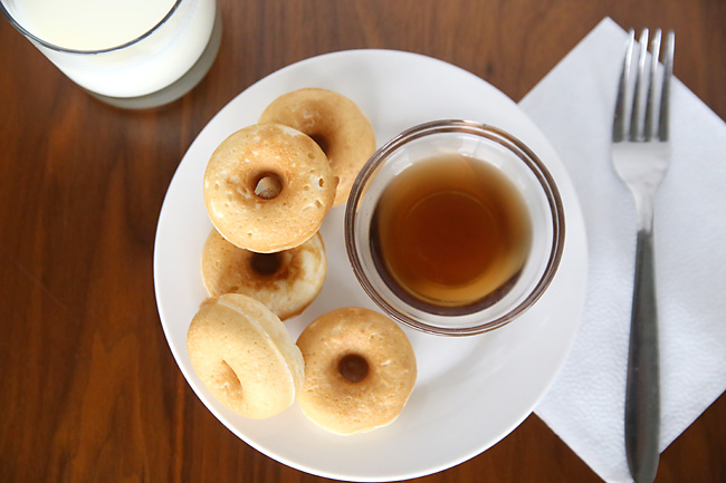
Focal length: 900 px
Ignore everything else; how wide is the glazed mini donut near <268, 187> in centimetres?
Approx. 5.1 cm.
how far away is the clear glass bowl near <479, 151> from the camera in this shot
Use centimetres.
Approx. 39.6 cm.
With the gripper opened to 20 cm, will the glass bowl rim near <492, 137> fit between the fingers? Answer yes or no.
Yes.
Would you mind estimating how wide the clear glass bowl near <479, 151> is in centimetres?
Approx. 9.2 cm.
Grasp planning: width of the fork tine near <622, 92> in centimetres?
Approx. 0.4 cm.
